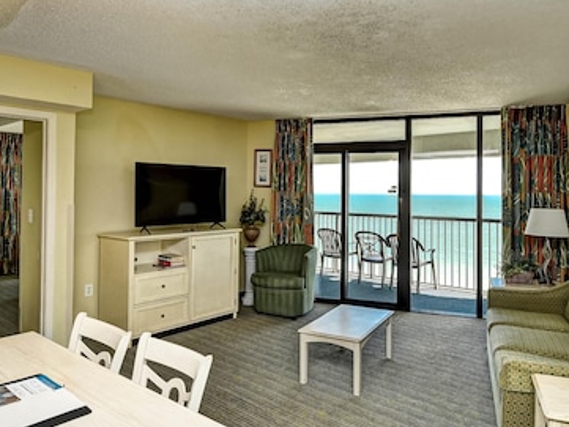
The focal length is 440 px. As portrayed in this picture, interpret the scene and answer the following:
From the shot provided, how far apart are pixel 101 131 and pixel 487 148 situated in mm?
4262

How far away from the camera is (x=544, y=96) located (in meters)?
4.14

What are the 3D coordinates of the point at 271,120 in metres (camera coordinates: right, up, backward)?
(-0.16, 1.29, -6.03)

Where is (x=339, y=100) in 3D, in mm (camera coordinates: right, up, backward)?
(573, 1176, -4471)

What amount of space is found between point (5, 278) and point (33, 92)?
4.99 m

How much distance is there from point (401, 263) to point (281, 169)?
1967mm

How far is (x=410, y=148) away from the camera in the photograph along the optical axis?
17.5 feet

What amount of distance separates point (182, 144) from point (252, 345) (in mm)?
2525

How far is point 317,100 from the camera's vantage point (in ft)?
14.8

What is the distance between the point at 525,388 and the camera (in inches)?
90.2

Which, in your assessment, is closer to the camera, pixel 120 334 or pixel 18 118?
pixel 120 334

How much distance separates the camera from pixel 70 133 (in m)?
3.82

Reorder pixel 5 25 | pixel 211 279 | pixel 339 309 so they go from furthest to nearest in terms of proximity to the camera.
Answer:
pixel 211 279 > pixel 339 309 > pixel 5 25

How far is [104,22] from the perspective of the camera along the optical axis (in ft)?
8.15

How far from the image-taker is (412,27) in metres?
2.44

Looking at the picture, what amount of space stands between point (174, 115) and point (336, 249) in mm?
2727

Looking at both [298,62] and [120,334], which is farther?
[298,62]

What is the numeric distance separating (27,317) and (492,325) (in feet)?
13.5

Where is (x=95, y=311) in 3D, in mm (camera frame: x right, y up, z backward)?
(-1883, -959, -4641)

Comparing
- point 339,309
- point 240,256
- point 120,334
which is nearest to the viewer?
point 120,334

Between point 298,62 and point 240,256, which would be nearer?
point 298,62

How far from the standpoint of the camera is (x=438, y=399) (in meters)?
3.17

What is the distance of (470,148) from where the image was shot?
201 inches
